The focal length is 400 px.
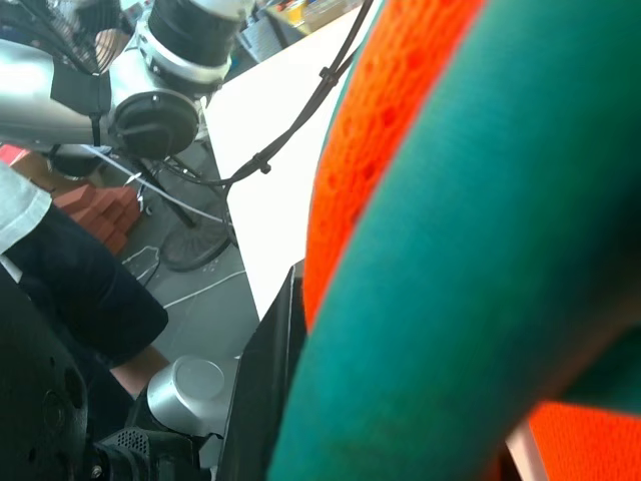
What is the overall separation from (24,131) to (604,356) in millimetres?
349

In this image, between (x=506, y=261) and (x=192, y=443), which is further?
(x=192, y=443)

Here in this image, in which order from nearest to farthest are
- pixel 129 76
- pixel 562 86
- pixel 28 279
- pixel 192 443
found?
pixel 562 86 < pixel 129 76 < pixel 192 443 < pixel 28 279

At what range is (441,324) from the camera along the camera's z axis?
0.051 m

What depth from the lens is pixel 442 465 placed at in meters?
0.056

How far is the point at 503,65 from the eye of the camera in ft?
0.154

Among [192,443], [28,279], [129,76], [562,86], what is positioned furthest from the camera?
[28,279]

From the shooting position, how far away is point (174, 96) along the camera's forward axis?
0.917ft

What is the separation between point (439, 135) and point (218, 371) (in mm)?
410

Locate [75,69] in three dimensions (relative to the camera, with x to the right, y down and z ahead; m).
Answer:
(-0.174, -0.124, 0.284)

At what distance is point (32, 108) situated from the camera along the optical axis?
27.3 centimetres

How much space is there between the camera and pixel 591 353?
5.9cm

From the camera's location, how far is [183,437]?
0.377 meters

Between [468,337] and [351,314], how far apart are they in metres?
0.016

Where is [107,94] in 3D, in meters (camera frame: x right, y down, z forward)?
(-0.149, -0.105, 0.281)

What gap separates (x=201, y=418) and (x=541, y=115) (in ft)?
1.362

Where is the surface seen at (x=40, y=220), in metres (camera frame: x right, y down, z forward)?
(-0.450, -0.031, 0.640)

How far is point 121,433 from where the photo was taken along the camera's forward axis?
1.084 ft

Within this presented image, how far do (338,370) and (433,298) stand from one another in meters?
0.017

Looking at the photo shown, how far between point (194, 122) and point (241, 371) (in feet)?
0.889

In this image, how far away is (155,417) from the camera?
15.00 inches

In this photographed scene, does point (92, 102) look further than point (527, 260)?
Yes

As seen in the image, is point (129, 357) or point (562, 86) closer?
point (562, 86)
